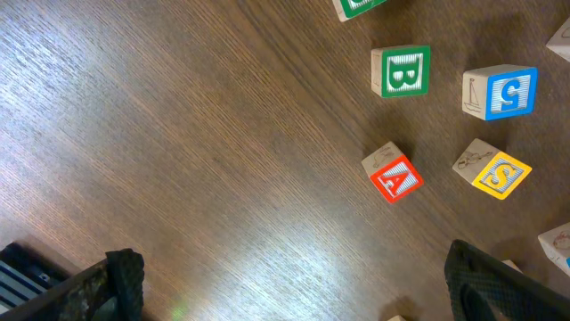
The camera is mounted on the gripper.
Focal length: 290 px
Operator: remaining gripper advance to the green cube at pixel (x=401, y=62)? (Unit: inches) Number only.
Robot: 4.8
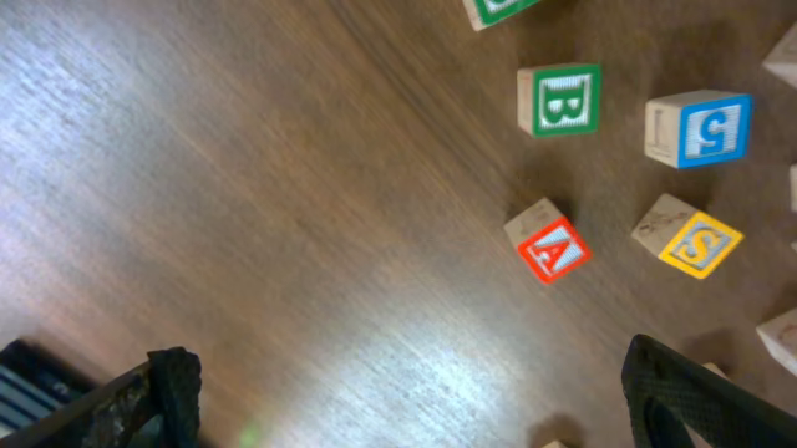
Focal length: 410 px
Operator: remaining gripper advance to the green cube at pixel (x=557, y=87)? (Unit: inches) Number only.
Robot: 4.8
